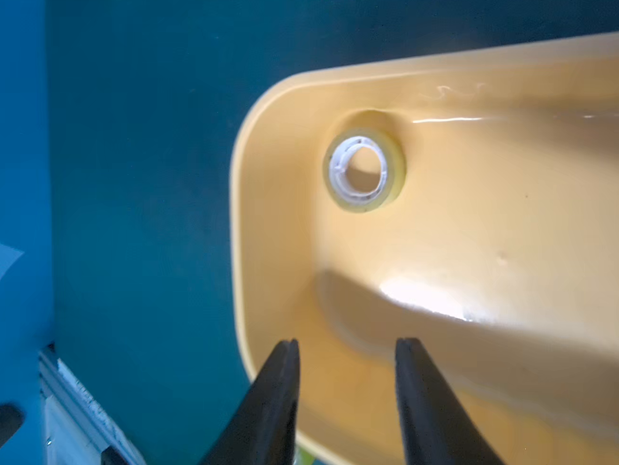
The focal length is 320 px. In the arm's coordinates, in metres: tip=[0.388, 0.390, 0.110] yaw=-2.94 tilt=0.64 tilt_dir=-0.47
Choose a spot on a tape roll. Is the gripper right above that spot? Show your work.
Tape roll: pixel (360, 139)
Spot straight below the gripper: (425, 273)
Offset right in the image ≈ -0.029 m
Offset up in the image ≈ 0.067 m
Image right, in the arm's axes = (cos(yaw), sin(yaw)) = (cos(-2.94), sin(-2.94)) = (-0.980, -0.200)
Image up, in the arm's axes = (-sin(yaw), cos(yaw)) = (0.200, -0.980)
Move = offset right * image right + offset up * image up = -0.029 * (-0.980, -0.200) + 0.067 * (0.200, -0.980) = (0.042, -0.060) m
Goal = tip + move = (0.388, 0.390) + (0.042, -0.060) = (0.430, 0.330) m
Distance to move = sqrt(0.042^2 + (-0.060)^2) = 0.073 m
Lined up (within 0.02 m)? 0.073 >= 0.02, so no
